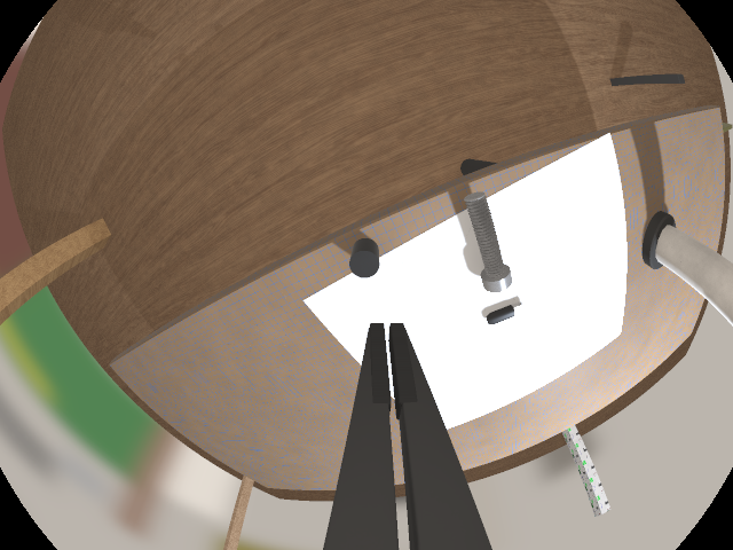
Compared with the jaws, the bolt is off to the right.
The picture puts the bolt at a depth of 0.21 m.
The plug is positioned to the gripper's right.
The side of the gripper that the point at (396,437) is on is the right.
